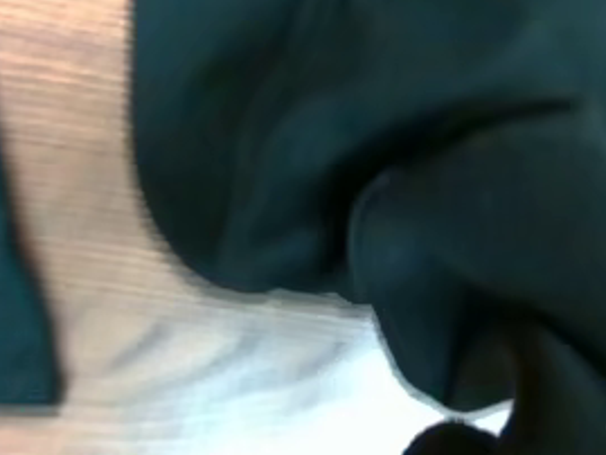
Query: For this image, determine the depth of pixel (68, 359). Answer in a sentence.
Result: It's 26.8 cm away.
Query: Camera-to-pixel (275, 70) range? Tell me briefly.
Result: Close to 23.1 cm.
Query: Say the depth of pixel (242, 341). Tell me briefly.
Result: Depth: 26.1 cm.
